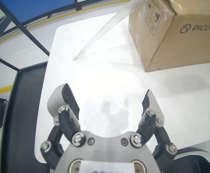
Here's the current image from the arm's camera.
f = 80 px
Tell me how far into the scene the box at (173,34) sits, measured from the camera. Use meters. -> approximately 0.130 meters
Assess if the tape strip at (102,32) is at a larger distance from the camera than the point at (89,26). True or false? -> false
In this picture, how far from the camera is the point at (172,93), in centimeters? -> approximately 21.2 centimeters
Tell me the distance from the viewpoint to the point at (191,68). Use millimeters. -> approximately 226 millimeters
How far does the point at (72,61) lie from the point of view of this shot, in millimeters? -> approximately 312 millimeters
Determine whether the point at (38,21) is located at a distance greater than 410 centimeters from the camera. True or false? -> false
